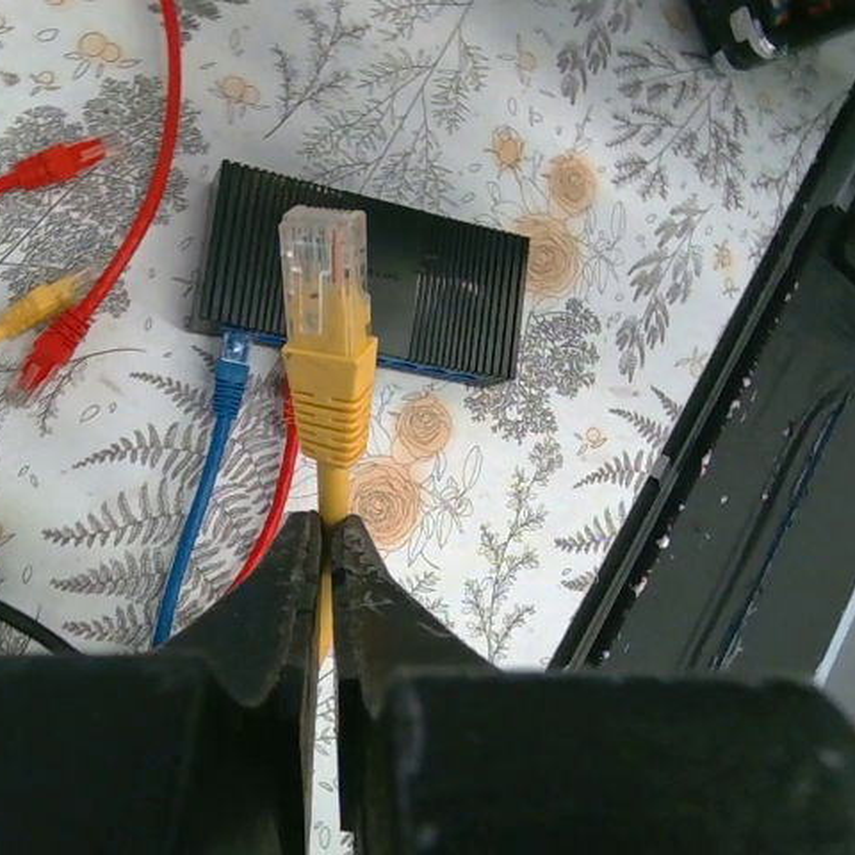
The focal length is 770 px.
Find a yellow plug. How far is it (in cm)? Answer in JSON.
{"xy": [323, 236], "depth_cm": 10.9}
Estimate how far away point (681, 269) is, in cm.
39.9
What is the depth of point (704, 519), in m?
0.392
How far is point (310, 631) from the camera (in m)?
0.095
